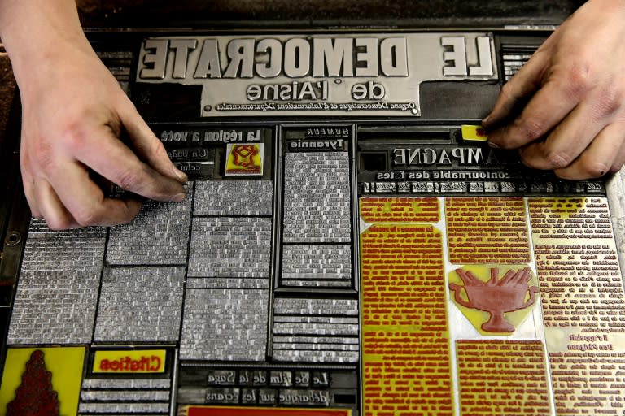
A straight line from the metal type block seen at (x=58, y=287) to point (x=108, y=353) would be 5.8 cm long.
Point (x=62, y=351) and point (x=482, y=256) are 28.5 cm apart.
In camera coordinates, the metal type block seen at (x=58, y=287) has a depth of 47.0 cm.
